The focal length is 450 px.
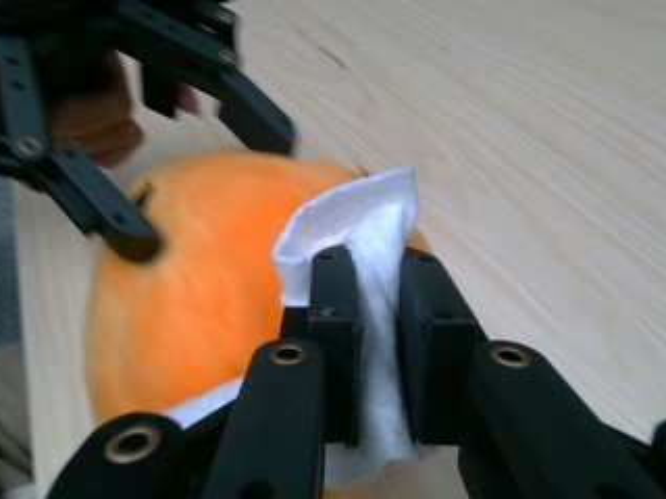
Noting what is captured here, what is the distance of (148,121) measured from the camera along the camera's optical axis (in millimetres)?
344

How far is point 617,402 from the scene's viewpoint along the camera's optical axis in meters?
0.181

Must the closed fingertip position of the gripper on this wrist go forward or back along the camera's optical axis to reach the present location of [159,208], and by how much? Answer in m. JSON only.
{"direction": "forward", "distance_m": 0.029}

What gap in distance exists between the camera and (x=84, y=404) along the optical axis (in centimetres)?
19.9

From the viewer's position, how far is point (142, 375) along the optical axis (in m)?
0.102

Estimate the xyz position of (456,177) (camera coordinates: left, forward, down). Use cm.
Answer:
(-7.4, 27.3, -4.3)

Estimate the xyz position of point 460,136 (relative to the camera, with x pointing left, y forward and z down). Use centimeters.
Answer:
(-8.4, 29.7, -7.4)

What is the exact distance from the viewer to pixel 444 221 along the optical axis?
251mm

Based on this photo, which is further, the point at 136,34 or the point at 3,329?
the point at 3,329

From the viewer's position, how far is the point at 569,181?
0.262 meters

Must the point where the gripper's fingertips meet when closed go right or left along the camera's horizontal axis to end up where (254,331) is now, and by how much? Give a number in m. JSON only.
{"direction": "left", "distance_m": 0.024}

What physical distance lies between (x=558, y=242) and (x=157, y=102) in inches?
8.34

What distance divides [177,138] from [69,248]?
11.0cm

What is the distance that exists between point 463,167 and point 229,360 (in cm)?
22.2

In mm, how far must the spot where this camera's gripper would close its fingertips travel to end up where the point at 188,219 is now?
54

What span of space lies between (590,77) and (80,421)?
0.381 metres

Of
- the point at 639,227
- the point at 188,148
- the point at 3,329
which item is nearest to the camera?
the point at 639,227

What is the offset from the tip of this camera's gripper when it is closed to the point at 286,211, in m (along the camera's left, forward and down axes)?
(0.020, 0.014, -0.017)

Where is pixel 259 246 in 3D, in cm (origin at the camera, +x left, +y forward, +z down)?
(1.9, 11.6, -0.1)

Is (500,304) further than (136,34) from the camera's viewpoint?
Yes

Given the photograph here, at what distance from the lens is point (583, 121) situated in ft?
0.972

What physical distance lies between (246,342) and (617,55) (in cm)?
37.9

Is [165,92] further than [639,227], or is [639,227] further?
[639,227]

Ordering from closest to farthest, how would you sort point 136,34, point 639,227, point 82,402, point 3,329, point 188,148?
point 136,34, point 82,402, point 639,227, point 188,148, point 3,329

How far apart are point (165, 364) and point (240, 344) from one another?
0.018 m

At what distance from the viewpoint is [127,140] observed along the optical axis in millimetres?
213

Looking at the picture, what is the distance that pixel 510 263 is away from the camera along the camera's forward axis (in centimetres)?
22.9
